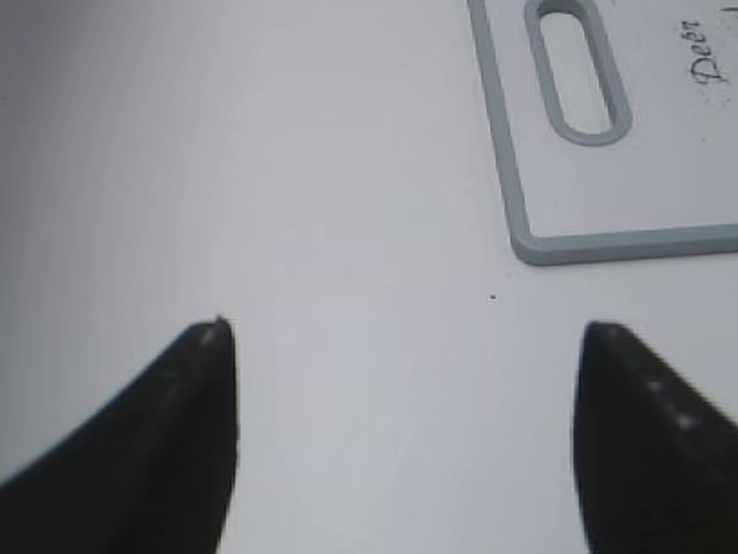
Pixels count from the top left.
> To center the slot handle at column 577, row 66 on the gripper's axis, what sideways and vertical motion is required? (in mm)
right by 94 millimetres, down by 47 millimetres
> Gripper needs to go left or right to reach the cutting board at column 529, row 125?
right
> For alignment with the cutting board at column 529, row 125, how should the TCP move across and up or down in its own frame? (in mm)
right by 65 millimetres, down by 67 millimetres
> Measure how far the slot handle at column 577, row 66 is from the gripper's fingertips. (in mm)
363 millimetres
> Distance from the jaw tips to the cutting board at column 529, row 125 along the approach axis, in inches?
12.2 inches
